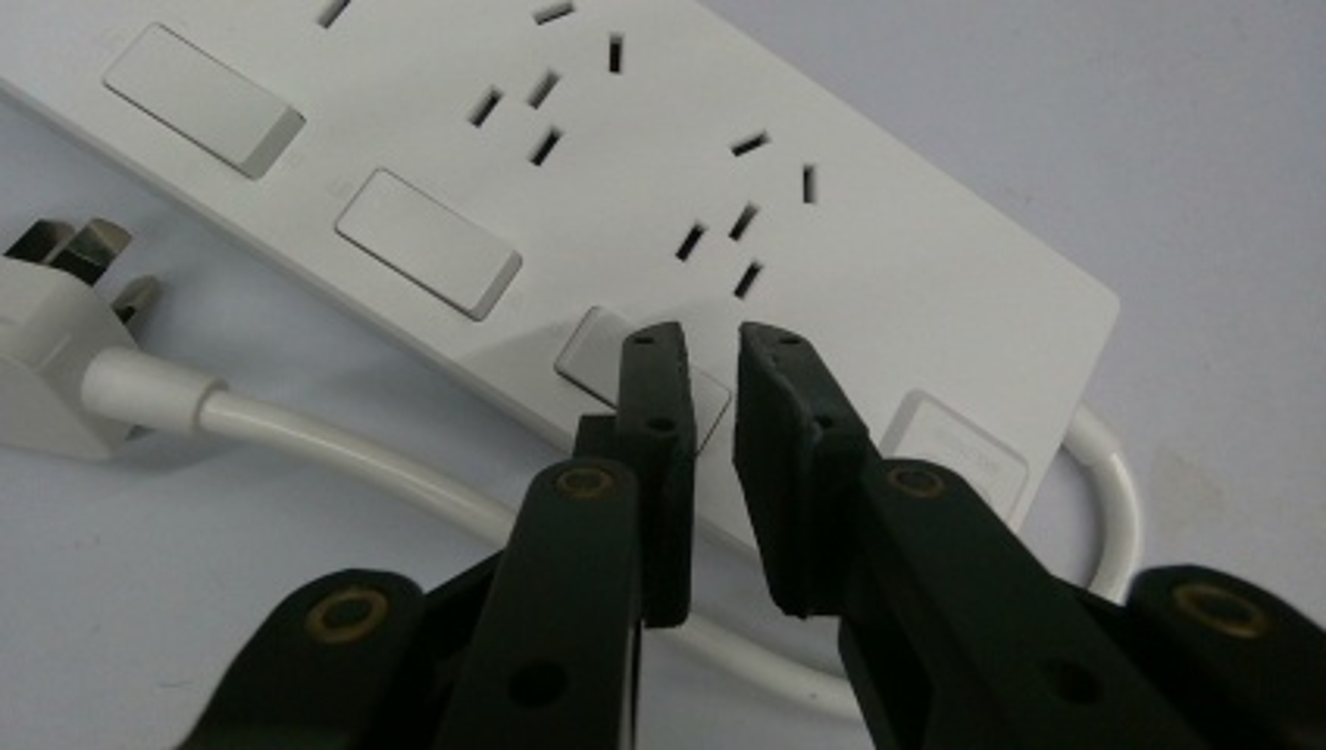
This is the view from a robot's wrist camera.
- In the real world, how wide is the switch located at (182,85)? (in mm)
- About 13 mm
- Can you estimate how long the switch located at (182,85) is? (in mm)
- About 29 mm
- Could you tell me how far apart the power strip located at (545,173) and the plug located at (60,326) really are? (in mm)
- About 78 mm
